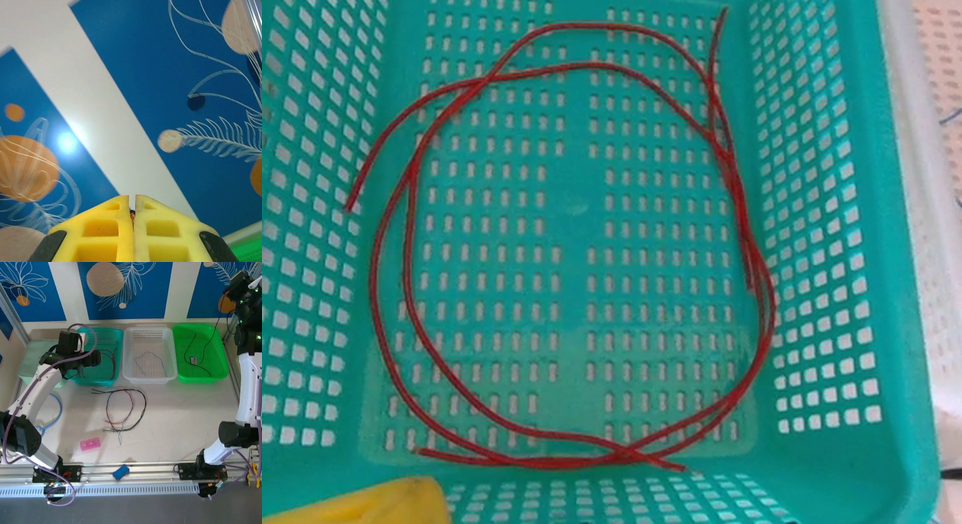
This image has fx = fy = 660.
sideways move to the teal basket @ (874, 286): 2.5 inches right
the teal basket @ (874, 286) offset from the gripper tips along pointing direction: 6.6 inches
